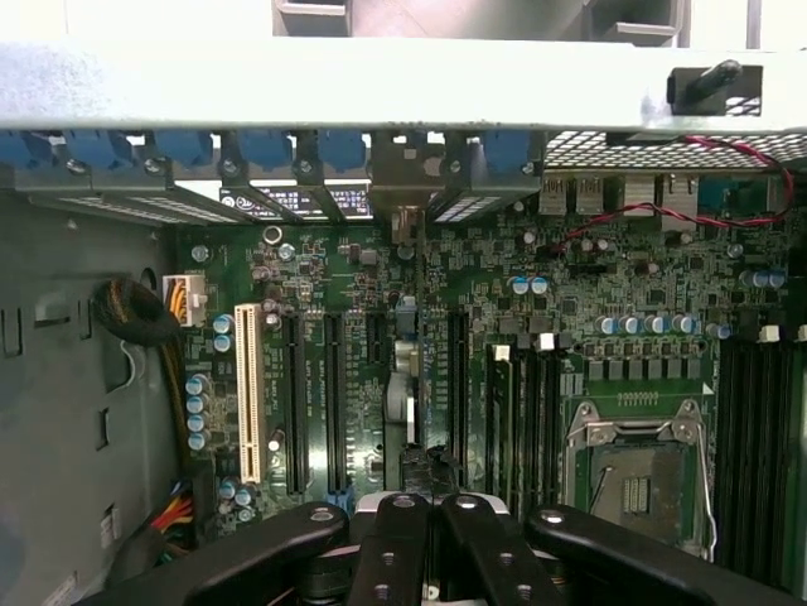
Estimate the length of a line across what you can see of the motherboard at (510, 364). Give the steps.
True size ~ 31.1 cm
Edge pixels: (187, 348), (790, 379)
Apparent size = sqrt((790 - 187)**2 + (379 - 348)**2) = 604 px
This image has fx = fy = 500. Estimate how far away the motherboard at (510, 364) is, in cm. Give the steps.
Depth = focal length * true size / apparent size = 500 * 31.1 / 604 = 25.7 cm
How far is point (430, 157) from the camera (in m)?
0.132
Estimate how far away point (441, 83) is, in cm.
9.4
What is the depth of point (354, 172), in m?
0.135
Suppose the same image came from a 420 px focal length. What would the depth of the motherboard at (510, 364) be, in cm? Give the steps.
Depth = focal length * true size / apparent size = 420 * 31.1 / 604 = 21.6 cm
